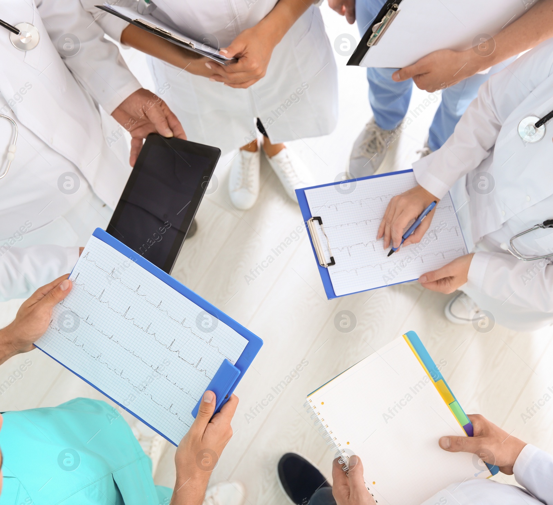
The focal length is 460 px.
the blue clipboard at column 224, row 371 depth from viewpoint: 0.747 meters
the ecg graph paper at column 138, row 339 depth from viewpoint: 0.781 meters
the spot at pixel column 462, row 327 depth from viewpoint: 1.322 meters
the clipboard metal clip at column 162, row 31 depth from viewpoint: 0.776 meters
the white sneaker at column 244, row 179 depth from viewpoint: 1.397 meters
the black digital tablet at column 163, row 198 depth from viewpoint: 0.921 meters
